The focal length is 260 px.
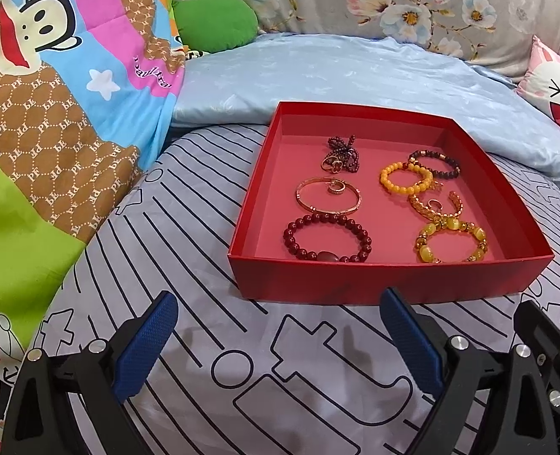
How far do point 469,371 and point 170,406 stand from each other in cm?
15.3

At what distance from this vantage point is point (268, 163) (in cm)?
23.8

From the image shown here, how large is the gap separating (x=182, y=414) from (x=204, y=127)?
37.1cm

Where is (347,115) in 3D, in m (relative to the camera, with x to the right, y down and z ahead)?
(0.086, -0.141, 0.298)

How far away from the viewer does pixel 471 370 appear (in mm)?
51

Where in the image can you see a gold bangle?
[327,195]

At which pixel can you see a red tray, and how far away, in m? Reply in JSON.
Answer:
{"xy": [382, 279], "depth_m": 0.136}

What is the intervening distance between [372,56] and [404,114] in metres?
0.51

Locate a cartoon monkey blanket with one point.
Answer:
(23,89)

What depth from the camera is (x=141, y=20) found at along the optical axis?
369 mm

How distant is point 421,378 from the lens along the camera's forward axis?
0.07 m

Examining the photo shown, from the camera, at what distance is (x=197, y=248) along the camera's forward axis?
8.06 inches

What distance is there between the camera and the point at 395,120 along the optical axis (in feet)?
0.95

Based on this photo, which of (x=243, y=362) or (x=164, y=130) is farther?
(x=164, y=130)

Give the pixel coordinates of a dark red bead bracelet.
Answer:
[326,238]

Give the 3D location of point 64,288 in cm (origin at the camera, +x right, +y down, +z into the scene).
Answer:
(-19.4, 5.8, 17.0)

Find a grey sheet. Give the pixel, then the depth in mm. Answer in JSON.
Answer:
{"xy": [192, 279], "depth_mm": 184}

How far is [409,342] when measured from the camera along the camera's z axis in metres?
0.08

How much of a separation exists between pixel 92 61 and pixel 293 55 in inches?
19.86

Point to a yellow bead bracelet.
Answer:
(406, 178)

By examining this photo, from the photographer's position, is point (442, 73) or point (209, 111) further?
point (442, 73)

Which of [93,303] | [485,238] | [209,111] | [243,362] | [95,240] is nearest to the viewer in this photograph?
[243,362]

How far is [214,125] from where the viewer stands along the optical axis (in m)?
0.37
